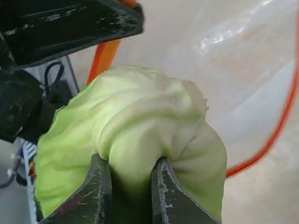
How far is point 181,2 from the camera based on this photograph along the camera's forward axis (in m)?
0.51

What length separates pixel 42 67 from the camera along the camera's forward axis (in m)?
0.64

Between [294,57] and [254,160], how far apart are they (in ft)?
0.38

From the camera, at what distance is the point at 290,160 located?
12.61 inches

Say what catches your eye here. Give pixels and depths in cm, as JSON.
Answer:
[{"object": "green toy cabbage", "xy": [127, 121], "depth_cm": 13.0}]

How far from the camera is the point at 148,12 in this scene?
1.776 feet

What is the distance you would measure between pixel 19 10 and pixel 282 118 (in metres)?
0.25

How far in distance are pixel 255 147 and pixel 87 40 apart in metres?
0.21

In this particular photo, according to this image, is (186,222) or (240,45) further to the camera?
(240,45)

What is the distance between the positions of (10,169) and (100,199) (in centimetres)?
50.3

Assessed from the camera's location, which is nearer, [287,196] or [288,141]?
[287,196]

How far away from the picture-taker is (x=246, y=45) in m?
0.41

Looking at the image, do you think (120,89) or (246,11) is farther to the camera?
(246,11)

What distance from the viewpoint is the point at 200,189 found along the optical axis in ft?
0.46

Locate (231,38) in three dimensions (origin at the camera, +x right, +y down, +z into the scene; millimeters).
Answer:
(97, -87, 424)

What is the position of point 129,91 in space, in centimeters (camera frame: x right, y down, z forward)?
(-0.8, -0.8, 14.2)

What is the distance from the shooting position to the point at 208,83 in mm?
414

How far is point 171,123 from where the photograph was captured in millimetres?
134
